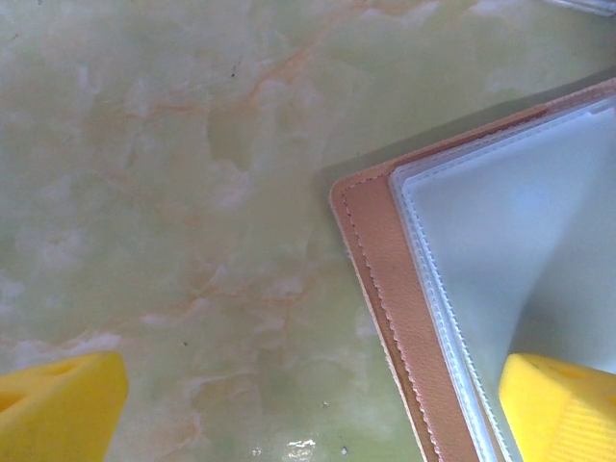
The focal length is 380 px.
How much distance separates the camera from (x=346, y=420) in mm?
106

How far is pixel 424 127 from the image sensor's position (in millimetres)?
105

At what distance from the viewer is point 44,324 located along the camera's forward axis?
115 mm

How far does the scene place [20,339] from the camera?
0.116 m

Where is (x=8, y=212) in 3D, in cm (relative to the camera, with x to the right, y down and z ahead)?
(-9.4, -0.6, 11.8)

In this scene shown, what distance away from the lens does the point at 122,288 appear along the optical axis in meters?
0.113

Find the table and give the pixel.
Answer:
(145,193)

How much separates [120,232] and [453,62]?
10.9cm

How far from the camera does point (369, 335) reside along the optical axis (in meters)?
0.105

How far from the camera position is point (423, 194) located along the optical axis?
0.104m

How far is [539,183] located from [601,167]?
1.6 cm

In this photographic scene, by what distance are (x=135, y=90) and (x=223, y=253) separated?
0.057 m

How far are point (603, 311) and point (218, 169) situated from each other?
0.366ft

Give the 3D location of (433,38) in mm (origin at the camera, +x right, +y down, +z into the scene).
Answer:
(35, -54, 106)

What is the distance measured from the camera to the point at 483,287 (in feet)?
0.331
